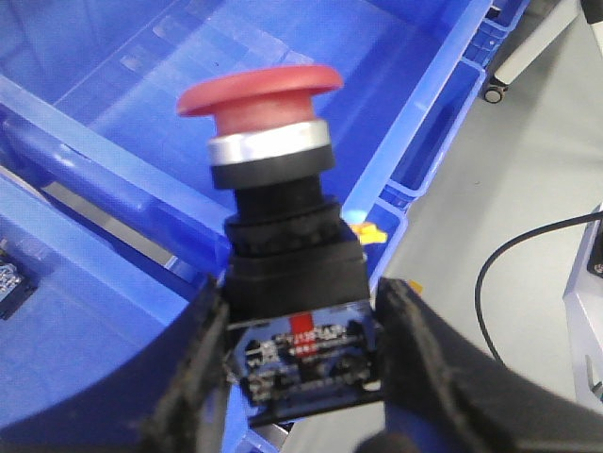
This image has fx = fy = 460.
<question>Identify the one closer to the camera: point <238, 341> or point <122, 145>.</question>
<answer>point <238, 341></answer>
<question>Which is the more faraway one, point <212, 102> or point <371, 79>?</question>
<answer>point <371, 79></answer>
<question>Point <194, 124>: less than 20 cm from camera?</question>
<answer>no</answer>
<question>What's the depth of point <21, 98> in this frame, in cm?</question>
<answer>approx. 26.5 cm</answer>
<question>What's the depth of point <411, 414> in this frame, in cm?</question>
<answer>approx. 9.2 cm</answer>
<question>Point <411, 414> from point <122, 145>, distance, in cm?</question>
<answer>approx. 41.2 cm</answer>
